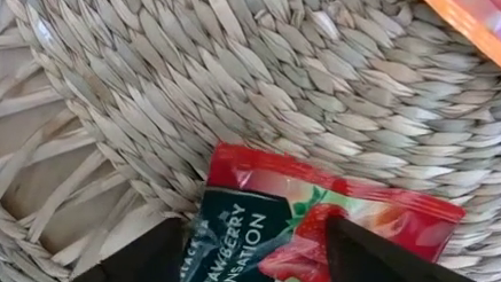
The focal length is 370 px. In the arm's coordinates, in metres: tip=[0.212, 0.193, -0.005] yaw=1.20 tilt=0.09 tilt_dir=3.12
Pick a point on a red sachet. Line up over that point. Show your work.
Red sachet: at (253, 247)
Spot straight below the gripper: (256, 235)
Gap right in the picture ≈ -0.002 m
Gap up in the picture ≈ 0.002 m
Picture right, in the arm's axes = (cos(yaw), sin(yaw)) = (cos(1.20), sin(1.20)) = (0.362, 0.932)
Picture up, in the arm's axes = (-sin(yaw), cos(yaw)) = (-0.932, 0.362)
Move = gap right * picture right + gap up * picture up = -0.002 * (0.362, 0.932) + 0.002 * (-0.932, 0.362) = (-0.003, -0.001) m
Target = tip + move = (0.212, 0.193) + (-0.003, -0.001) = (0.209, 0.192) m
Distance to move = sqrt((-0.003)^2 + (-0.001)^2) = 0.003 m
Lined up before moving (within 0.02 m)? 0.003 < 0.02, so yes
